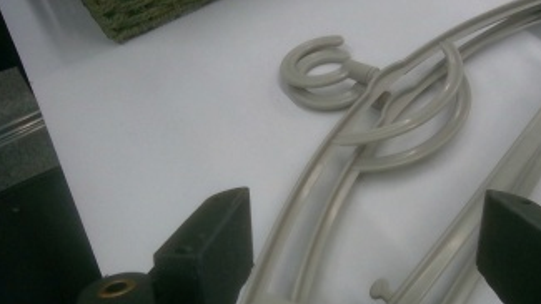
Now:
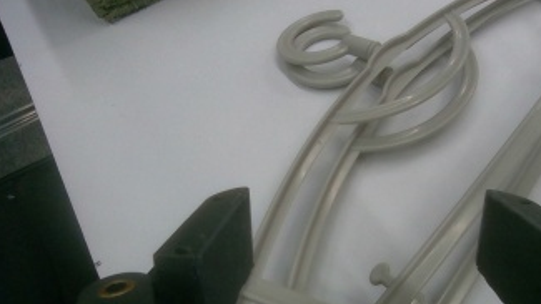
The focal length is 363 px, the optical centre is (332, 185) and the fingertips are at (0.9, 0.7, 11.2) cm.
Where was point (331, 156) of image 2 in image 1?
[332, 176]
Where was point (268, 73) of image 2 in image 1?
[272, 95]
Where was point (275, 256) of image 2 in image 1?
[279, 271]
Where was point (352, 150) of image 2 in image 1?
[352, 170]
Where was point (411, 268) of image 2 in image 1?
[410, 282]
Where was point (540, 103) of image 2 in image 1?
[529, 128]
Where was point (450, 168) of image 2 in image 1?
[445, 188]
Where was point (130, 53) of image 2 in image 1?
[139, 73]
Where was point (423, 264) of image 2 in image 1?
[421, 279]
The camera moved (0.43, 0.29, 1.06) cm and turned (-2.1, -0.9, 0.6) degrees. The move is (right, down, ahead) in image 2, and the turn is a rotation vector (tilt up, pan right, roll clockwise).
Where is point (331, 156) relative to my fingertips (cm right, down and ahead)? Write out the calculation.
Same point in image 1: (332, 176)
Lens distortion: small
With the camera's turn undone = (332, 176) rotated by (2.1, 0.9, -0.6) degrees = (338, 163)
Parallax in x = 338 - 331 = 7 px, too small to triangulate
Depth by eye: about 21.9 cm
Right of the camera = (x - centre x) * depth / focal length = (331 - 332) * 21.9 / 363 = -0.1 cm
Down from the camera = (y - centre y) * depth / focal length = (156 - 185) * 21.9 / 363 = -1.7 cm
From the fingertips = (right, down, depth) - fingertips = (-0.1, -1.7, 21.9) - (0.9, 0.7, 11.2) = (-1.0, -2.4, 10.7) cm
Would the fingertips close on that exact spot? no
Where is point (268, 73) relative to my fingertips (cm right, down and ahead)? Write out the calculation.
Same point in image 1: (272, 95)
Lens distortion: small
With the camera's turn undone = (272, 95) rotated by (2.1, 0.9, -0.6) degrees = (276, 82)
Parallax in y = 82 - 73 = 9 px, too small to triangulate
Depth by eye: about 25.8 cm
Right of the camera = (x - centre x) * depth / focal length = (268 - 332) * 25.8 / 363 = -4.5 cm
Down from the camera = (y - centre y) * depth / focal length = (73 - 185) * 25.8 / 363 = -8.0 cm
From the fingertips = (right, down, depth) - fingertips = (-4.5, -8.0, 25.8) - (0.9, 0.7, 11.2) = (-5.4, -8.7, 14.6) cm
Would the fingertips close on that exact spot? no
